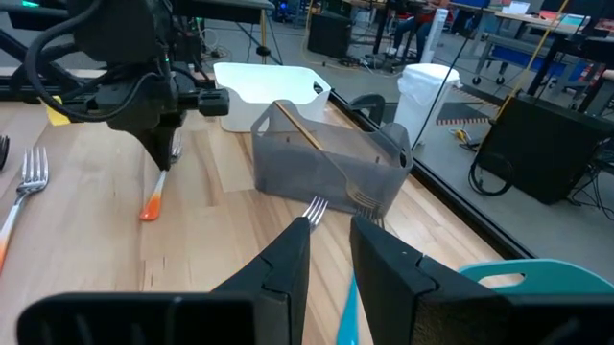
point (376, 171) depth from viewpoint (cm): 35.0
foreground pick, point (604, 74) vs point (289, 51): point (604, 74)
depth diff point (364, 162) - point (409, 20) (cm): -328.9
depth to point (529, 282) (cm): 25.5
